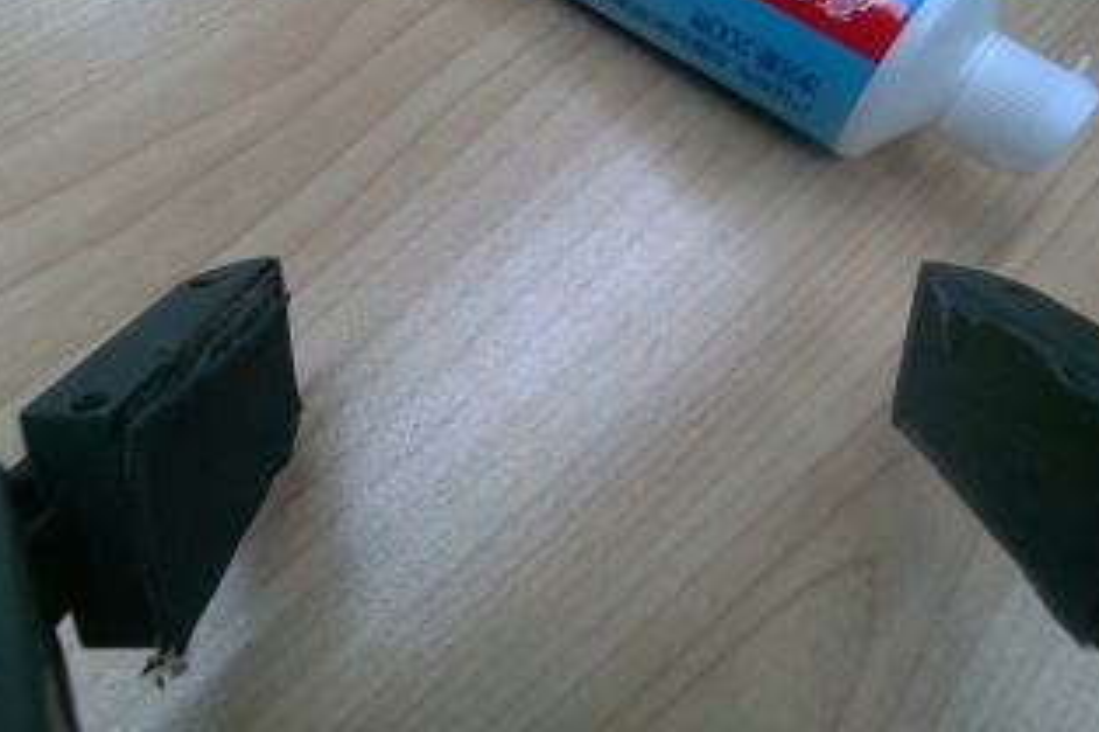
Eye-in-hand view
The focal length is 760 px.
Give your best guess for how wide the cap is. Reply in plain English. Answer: Around 1.8 cm across.
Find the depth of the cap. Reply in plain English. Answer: Approximately 11.1 cm.
